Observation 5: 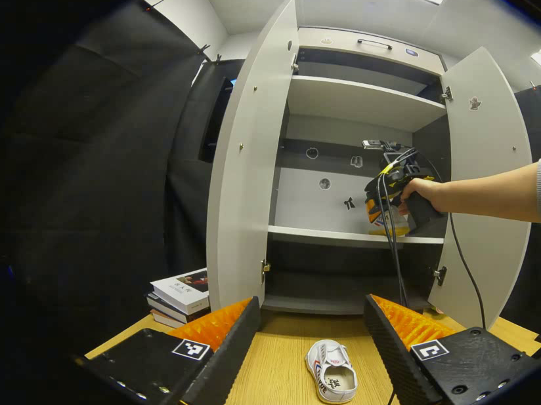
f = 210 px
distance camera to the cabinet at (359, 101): 0.51 meters.
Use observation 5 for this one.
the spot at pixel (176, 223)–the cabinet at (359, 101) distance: 0.96 meters.
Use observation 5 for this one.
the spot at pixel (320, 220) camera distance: 0.70 meters.
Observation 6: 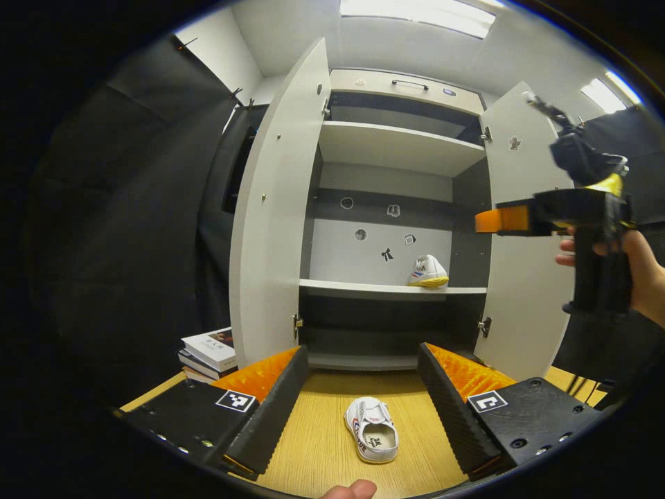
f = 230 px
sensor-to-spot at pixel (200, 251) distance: 0.92 meters.
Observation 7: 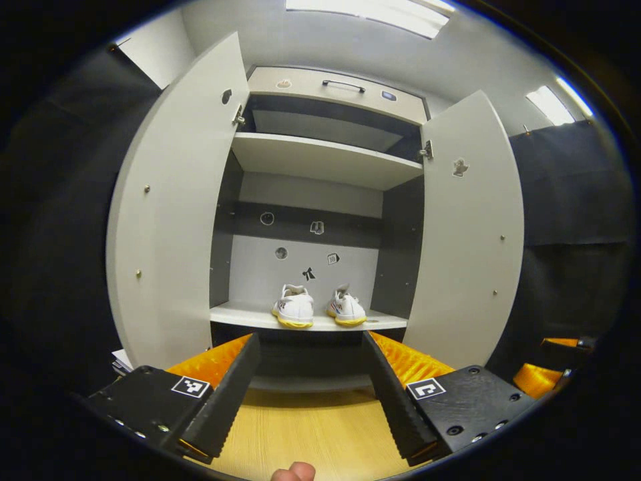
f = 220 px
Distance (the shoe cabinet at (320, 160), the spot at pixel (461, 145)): 0.34 meters.
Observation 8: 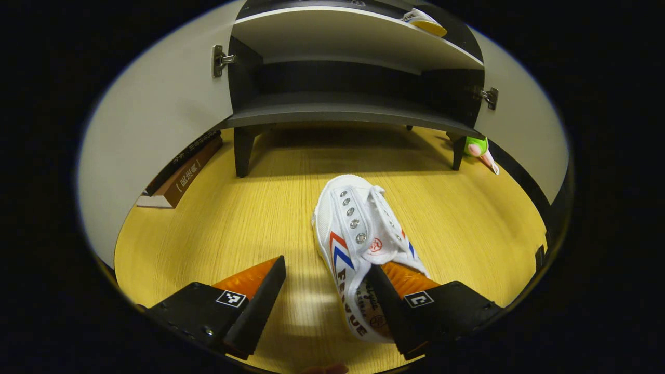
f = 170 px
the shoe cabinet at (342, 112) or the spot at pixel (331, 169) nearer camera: The shoe cabinet at (342, 112).
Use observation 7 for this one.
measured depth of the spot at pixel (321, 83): 0.39 meters.
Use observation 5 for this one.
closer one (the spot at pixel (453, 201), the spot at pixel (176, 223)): The spot at pixel (453, 201).
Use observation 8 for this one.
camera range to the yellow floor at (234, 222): 0.20 meters.
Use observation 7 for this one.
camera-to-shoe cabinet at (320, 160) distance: 0.51 meters.
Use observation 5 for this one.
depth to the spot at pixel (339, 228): 0.68 meters.
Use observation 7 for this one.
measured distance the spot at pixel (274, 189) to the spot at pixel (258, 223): 0.13 meters.
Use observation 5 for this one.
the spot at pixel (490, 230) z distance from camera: 0.22 meters.
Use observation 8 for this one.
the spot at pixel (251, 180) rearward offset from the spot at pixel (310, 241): 0.08 meters.
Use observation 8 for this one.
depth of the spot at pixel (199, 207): 0.22 meters.
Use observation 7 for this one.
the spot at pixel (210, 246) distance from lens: 0.37 meters.
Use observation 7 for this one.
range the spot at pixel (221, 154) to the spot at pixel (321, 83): 0.32 meters.
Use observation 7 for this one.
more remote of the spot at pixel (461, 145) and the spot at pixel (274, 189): The spot at pixel (274, 189).
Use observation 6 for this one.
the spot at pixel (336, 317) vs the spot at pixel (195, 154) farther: The spot at pixel (195, 154).
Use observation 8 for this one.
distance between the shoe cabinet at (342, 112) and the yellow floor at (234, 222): 0.23 meters.
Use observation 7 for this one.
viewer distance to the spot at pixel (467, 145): 0.29 meters.
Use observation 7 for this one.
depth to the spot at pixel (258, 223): 0.63 meters.
